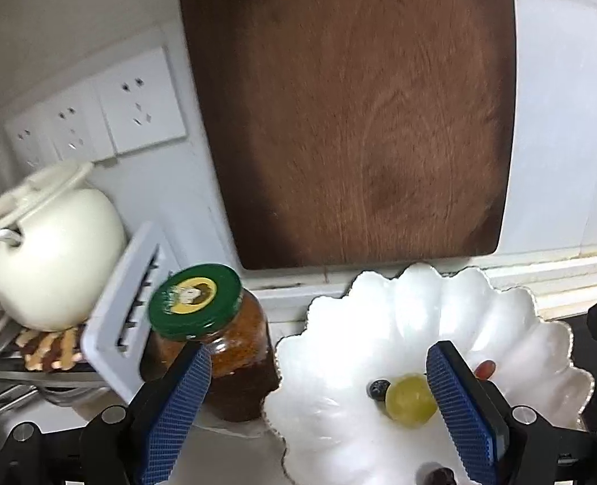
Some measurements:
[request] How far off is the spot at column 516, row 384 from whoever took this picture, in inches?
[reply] The camera is 10.8 in from the spot at column 516, row 384.
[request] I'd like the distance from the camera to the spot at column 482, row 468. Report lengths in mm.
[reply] Roughly 61 mm.
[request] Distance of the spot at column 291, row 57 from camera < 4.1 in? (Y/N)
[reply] N
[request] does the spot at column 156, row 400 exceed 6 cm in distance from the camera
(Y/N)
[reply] Y
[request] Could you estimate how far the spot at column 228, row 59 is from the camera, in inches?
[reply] It's 9.7 in away.
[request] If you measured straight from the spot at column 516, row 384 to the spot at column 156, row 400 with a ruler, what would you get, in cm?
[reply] About 33.2 cm.
